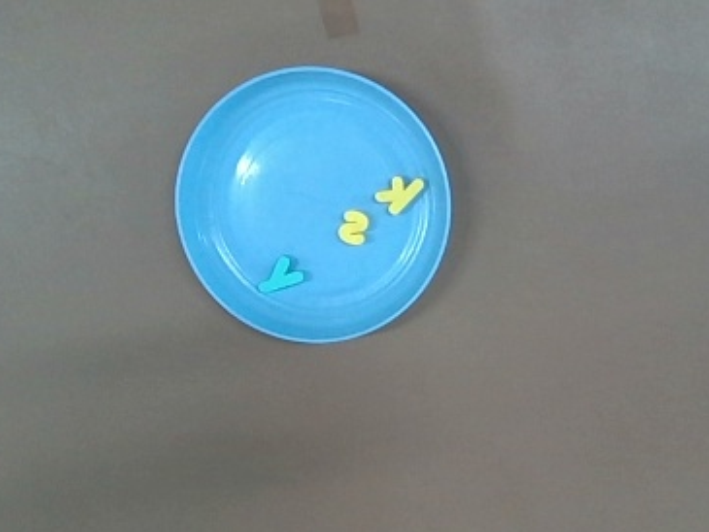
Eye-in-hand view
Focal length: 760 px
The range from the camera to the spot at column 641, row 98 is 533 millimetres.
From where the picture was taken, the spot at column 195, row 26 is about 566 millimetres away.
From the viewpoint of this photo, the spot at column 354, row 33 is 553 millimetres away.
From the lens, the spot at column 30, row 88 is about 588 millimetres away.
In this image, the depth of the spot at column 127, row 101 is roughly 581 millimetres.
